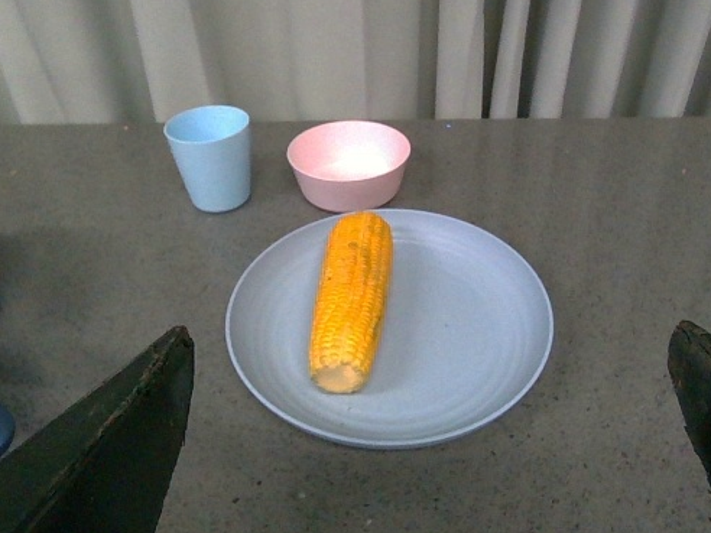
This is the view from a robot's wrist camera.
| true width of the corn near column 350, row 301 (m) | 0.05 |
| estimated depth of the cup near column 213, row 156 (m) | 0.51 |
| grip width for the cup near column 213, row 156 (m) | 0.06 |
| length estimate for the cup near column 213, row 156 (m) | 0.11 |
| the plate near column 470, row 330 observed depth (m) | 0.41 |
